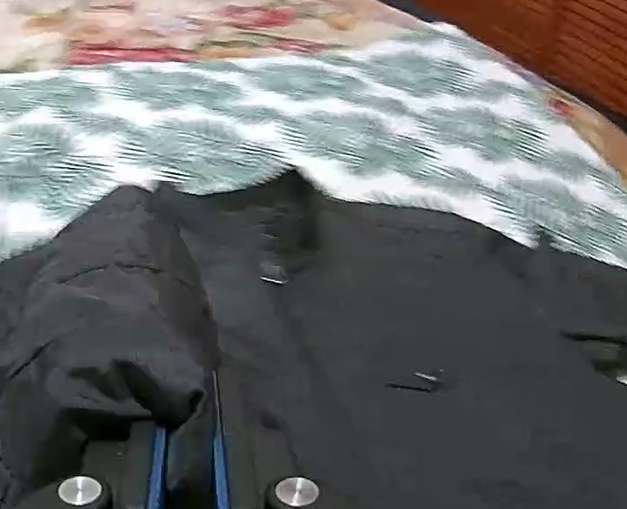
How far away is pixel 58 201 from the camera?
0.46 m

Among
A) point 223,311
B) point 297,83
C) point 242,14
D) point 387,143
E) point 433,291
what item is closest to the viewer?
point 223,311

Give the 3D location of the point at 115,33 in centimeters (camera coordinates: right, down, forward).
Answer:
(-34.0, -40.2, 88.2)

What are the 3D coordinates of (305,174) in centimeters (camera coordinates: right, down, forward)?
(-0.7, -8.2, 56.4)

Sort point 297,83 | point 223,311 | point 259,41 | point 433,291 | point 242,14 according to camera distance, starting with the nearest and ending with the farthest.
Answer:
point 223,311 → point 433,291 → point 297,83 → point 259,41 → point 242,14

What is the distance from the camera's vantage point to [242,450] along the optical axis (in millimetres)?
86

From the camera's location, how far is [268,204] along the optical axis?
0.49m

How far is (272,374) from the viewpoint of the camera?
1.137 ft

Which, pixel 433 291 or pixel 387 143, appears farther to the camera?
pixel 387 143

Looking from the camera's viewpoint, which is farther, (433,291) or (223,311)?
(433,291)

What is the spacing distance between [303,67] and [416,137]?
0.814 ft

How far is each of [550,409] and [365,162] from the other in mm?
343

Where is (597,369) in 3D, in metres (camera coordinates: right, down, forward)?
(0.236, 0.090, 0.399)

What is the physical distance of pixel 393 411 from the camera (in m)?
0.34

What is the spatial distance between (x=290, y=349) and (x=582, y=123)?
626 millimetres

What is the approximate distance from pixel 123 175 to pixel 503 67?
0.64m

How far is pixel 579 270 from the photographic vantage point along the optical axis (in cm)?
48.3

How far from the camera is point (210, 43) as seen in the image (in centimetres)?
88.1

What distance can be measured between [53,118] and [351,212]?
14.44 inches

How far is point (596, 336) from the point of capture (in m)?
0.42

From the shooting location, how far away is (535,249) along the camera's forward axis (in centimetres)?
50.5

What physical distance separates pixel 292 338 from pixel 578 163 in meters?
0.52

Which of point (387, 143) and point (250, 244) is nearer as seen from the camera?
point (250, 244)
